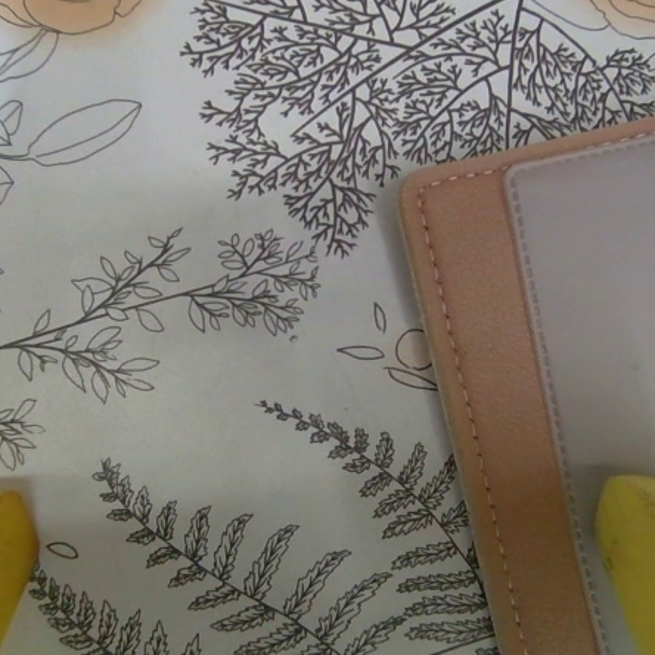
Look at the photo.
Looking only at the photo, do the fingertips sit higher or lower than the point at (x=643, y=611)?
Higher.

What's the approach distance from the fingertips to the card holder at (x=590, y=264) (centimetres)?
Around 2.5 cm.

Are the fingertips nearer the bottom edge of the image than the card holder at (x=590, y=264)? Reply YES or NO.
YES.

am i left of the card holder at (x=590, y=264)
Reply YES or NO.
YES.

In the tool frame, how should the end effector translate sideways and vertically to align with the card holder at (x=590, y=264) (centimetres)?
5.0 cm right, then 3.4 cm up.

